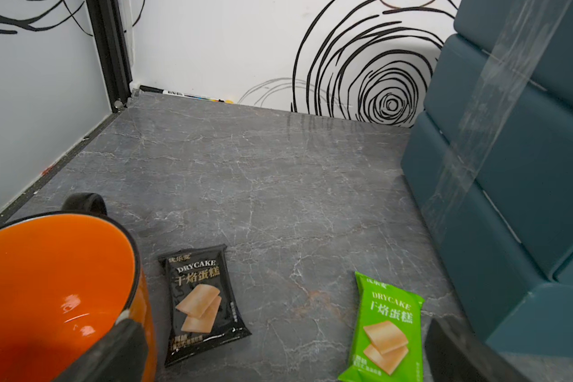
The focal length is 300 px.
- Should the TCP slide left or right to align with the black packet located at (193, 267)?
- left
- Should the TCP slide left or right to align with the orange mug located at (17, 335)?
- left
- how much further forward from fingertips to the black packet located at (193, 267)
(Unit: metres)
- approximately 0.102 metres
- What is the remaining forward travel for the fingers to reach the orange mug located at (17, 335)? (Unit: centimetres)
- approximately 4.2 centimetres
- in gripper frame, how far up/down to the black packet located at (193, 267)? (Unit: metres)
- down by 0.078 metres
